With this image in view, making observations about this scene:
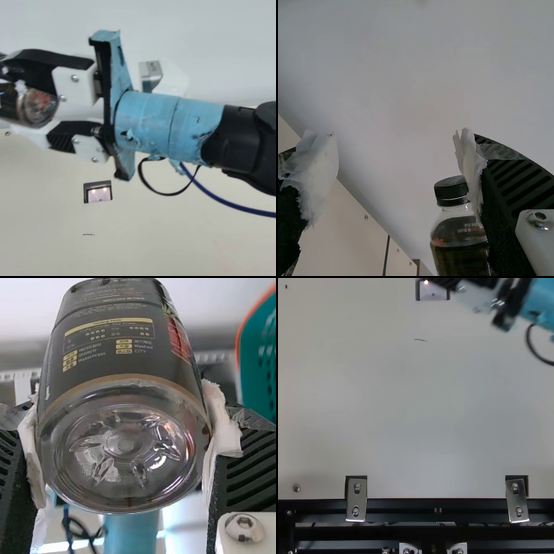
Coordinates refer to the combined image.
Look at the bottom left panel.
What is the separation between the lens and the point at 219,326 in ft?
3.697

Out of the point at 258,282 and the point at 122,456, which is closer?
the point at 122,456

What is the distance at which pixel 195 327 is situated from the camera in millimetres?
1118

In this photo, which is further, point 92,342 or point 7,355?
point 7,355

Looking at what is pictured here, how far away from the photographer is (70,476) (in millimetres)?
108

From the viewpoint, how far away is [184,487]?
0.110m

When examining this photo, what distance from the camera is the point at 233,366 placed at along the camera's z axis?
124.8 cm

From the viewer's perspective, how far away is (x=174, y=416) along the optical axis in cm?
9.8

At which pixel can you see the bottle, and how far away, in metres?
[114, 349], 0.104 metres

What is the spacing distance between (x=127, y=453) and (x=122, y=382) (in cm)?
2.6

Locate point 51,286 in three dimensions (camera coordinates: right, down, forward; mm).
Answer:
(-193, -288, 746)

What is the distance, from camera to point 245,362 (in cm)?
76.9

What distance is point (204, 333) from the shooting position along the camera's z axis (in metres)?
1.189

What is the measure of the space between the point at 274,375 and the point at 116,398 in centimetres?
73.8

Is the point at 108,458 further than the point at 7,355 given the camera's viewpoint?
No

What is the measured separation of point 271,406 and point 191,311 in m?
0.391

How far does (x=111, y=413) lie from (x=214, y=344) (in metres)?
1.317

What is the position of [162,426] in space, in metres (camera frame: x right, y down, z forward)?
(0.008, 0.003, 0.101)
